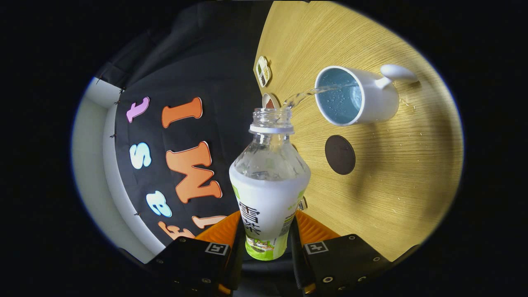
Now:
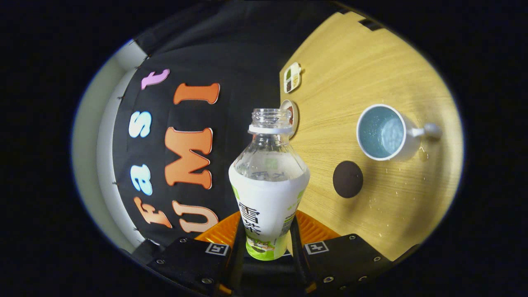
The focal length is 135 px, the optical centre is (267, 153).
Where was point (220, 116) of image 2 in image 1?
[210, 127]
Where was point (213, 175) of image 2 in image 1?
[221, 184]
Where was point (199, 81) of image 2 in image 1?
[180, 99]
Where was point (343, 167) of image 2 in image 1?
[331, 143]
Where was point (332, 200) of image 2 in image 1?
[333, 180]
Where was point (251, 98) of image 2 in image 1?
[234, 102]
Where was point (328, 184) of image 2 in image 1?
[325, 164]
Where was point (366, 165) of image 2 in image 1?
[352, 134]
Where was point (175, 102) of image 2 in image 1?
[164, 126]
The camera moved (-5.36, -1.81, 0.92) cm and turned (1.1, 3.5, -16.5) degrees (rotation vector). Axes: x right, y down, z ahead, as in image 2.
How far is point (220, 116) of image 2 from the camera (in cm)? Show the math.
Match in image 1: (210, 127)
Lens distortion: too large to triangulate
Estimated depth ≈ 69.7 cm
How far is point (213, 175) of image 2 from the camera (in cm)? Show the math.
Match in image 1: (221, 184)
Lens distortion: too large to triangulate
Estimated depth ≈ 68.0 cm
